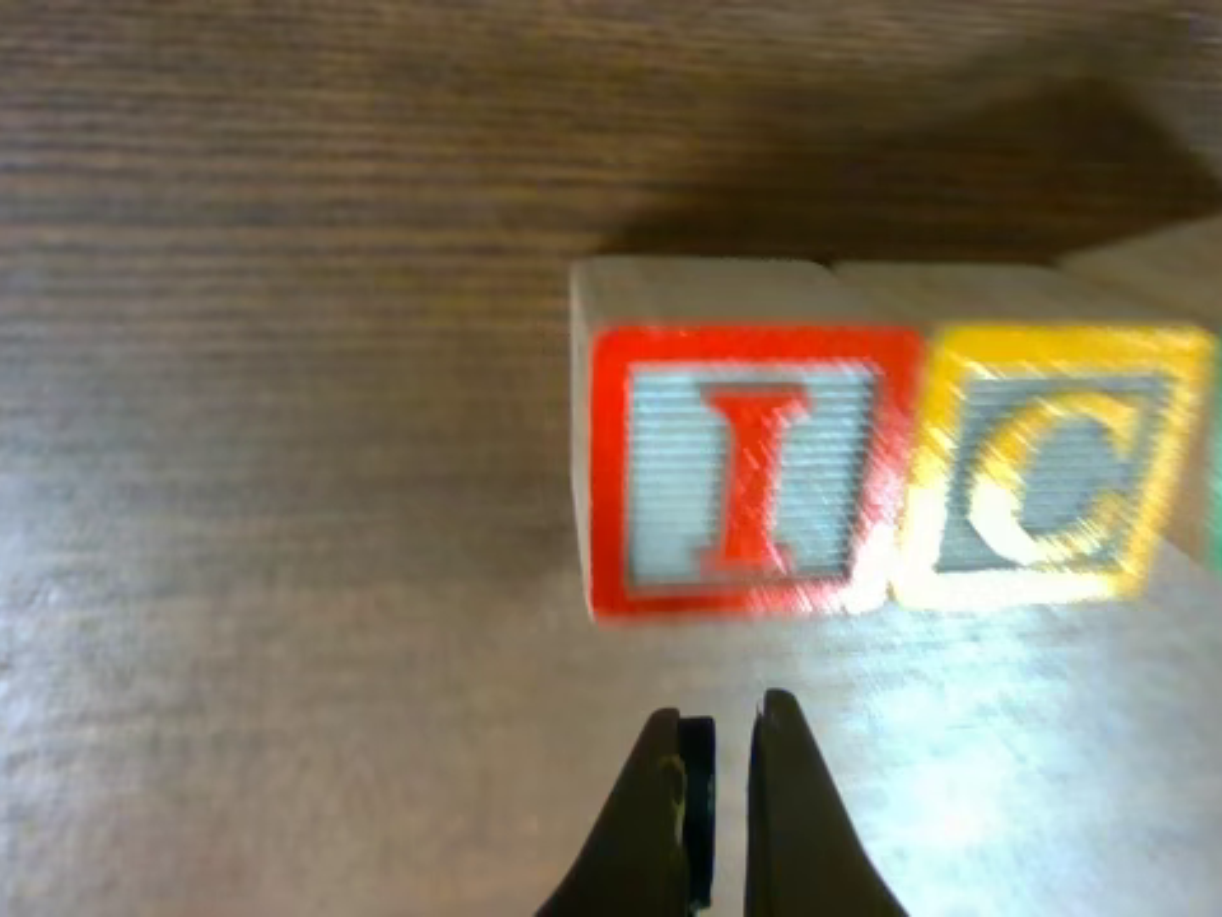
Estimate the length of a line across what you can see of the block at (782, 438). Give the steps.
Real size: about 3.0 cm
Edges: (576, 438), (905, 438)
Apparent size = 905 - 576 = 329 px
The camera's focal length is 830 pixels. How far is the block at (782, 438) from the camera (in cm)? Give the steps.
Distance from the camera = focal length * real size / apparent size = 830 * 3.0 / 329 = 7.6 cm
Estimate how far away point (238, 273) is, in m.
0.09
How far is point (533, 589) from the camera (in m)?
0.11
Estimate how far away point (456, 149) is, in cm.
8.8
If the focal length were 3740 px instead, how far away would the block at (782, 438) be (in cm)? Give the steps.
Distance from the camera = focal length * real size / apparent size = 3740 * 3.0 / 329 = 34.1 cm
